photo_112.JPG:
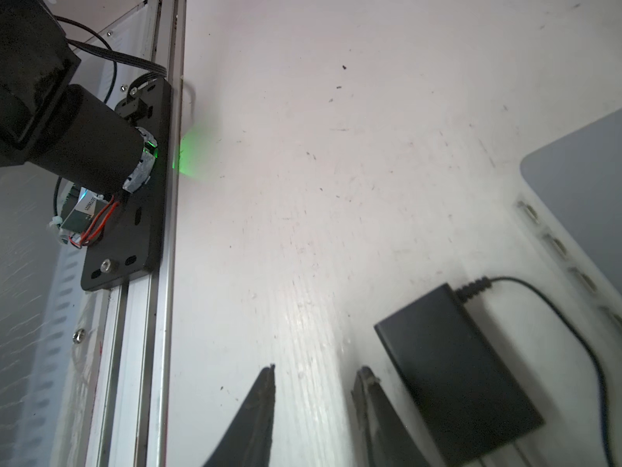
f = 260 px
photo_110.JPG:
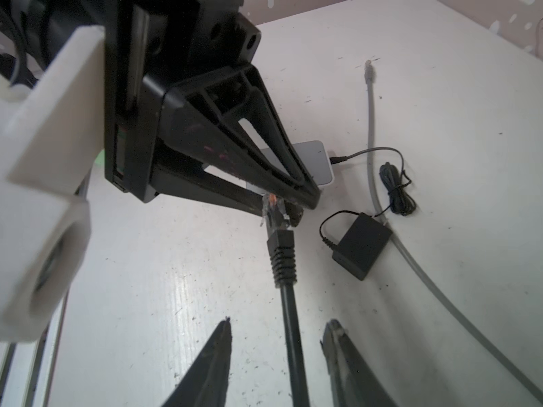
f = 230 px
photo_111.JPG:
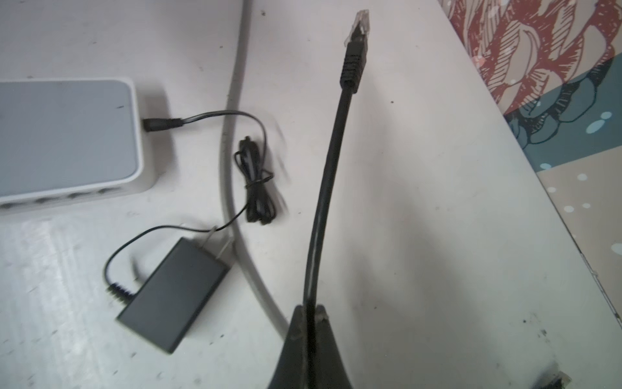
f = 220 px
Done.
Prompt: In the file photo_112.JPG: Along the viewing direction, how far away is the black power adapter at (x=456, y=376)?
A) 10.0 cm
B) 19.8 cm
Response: A

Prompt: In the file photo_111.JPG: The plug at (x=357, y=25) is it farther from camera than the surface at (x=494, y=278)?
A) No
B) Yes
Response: A

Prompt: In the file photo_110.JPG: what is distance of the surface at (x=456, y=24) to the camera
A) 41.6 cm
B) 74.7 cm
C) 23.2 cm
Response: A

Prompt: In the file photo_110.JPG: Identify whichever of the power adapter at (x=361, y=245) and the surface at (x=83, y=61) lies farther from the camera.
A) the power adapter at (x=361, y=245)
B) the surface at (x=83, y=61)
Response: A

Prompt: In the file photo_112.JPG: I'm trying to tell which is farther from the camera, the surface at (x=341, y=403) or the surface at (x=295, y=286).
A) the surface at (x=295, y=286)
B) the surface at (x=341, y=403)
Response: A

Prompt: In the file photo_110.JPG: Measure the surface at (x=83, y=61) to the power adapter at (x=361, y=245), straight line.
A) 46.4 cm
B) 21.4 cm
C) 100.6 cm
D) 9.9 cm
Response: B

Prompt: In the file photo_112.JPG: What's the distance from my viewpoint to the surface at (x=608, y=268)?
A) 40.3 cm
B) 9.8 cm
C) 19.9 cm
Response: B

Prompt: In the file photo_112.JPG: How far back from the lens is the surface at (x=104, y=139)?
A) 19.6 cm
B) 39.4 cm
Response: A

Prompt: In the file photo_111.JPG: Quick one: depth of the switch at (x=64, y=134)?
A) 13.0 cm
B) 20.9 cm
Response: A

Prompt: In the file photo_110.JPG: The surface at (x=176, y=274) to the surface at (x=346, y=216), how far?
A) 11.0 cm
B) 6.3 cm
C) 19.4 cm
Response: C

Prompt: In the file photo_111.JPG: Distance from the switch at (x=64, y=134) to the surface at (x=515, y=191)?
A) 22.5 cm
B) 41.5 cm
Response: B

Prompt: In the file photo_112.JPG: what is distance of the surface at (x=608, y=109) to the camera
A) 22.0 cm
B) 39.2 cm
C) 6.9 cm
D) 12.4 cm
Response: D

